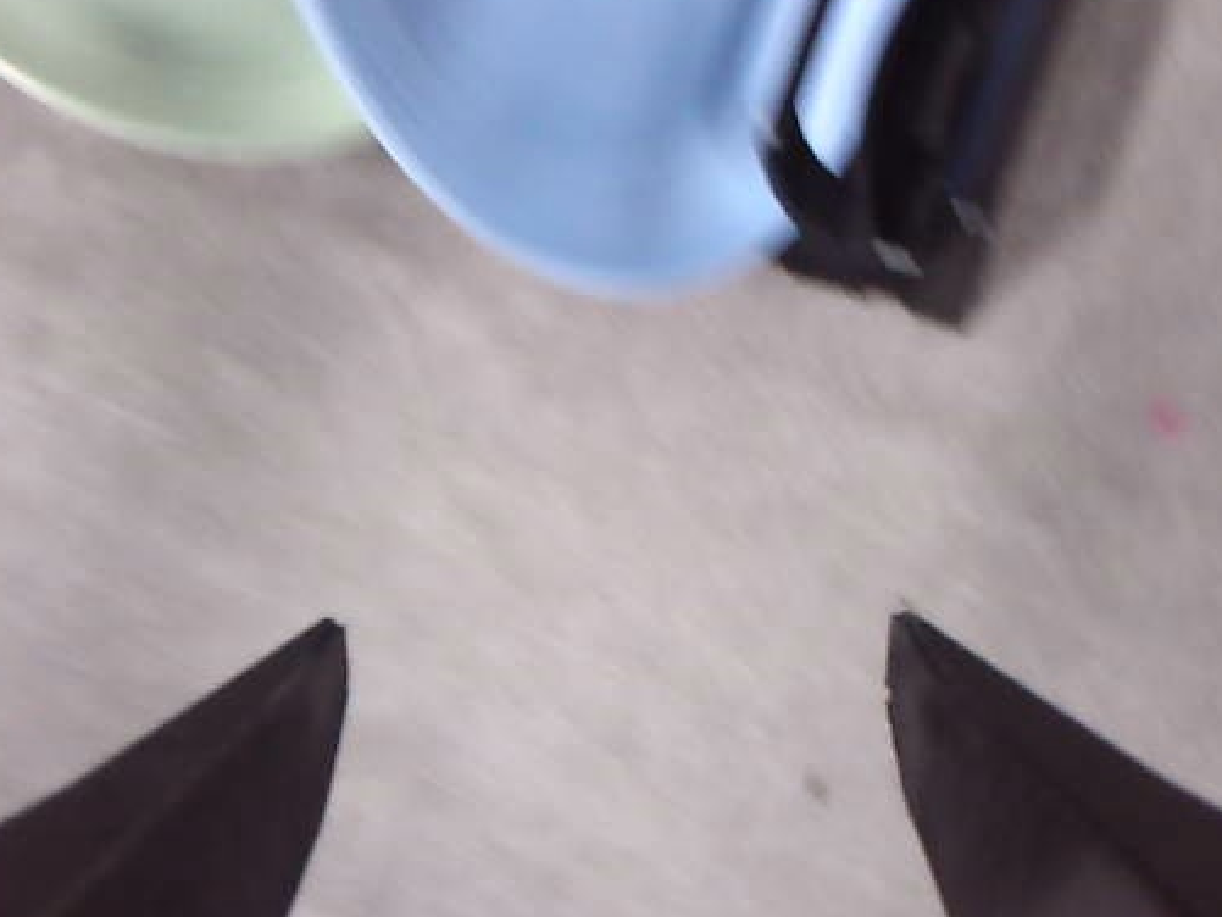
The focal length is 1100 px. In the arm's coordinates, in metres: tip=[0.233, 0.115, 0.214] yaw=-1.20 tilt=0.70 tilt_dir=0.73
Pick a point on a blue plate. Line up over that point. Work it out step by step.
Blue plate: at (542, 25)
Spot straight below the gripper: (806, 683)
Offset right in the image ≈ -0.052 m
Offset up in the image ≈ 0.163 m
Image right, in the arm's axes = (cos(yaw), sin(yaw)) = (cos(-1.20), sin(-1.20)) = (0.362, -0.932)
Image up, in the arm's axes = (-sin(yaw), cos(yaw)) = (0.932, 0.362)
Move = offset right × image right + offset up × image up = -0.052 × (0.362, -0.932) + 0.163 × (0.932, 0.362) = (0.133, 0.107) m
Target = tip + move = (0.233, 0.115) + (0.133, 0.107) = (0.366, 0.222) m
Distance to move = √(0.133² + 0.107²) = 0.171 m
Already lined up (within 0.02 m)? 0.171 ≥ 0.02, so no
